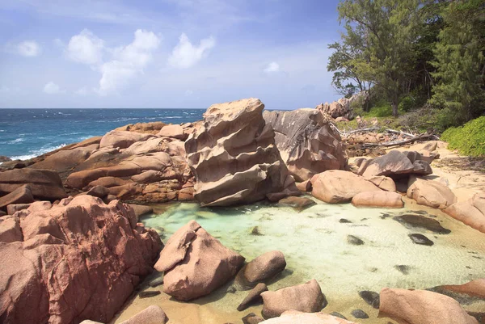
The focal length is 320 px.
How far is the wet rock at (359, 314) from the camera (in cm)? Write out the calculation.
Edge pixels: (350, 313), (367, 314)
Real span ≈ 25.1 cm
Span in the image = √((367 − 350)² + (314 − 313)²) = 17 px
Distance from the camera = focal length × real span / span in the image = 320 × 25.1 / 17 = 472.5 cm
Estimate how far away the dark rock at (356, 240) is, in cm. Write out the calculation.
Edge pixels: (346, 236), (364, 243)
Real span ≈ 41.8 cm
Span in the image = √((364 − 346)² + (243 − 236)²) = 19 px
Distance from the camera = focal length × real span / span in the image = 320 × 41.8 / 19 = 704.0 cm
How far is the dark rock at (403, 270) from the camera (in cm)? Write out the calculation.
Edge pixels: (396, 265), (408, 274)
Real span ≈ 28.3 cm
Span in the image = √((408 − 396)² + (274 − 265)²) = 15 px
Distance from the camera = focal length × real span / span in the image = 320 × 28.3 / 15 = 603.7 cm
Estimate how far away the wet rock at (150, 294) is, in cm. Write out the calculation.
Edge pixels: (138, 295), (160, 291)
Real span ≈ 38.4 cm
Span in the image = √((160 − 138)² + (295 − 291)²) = 22 px
Distance from the camera = focal length × real span / span in the image = 320 × 38.4 / 22 = 558.5 cm
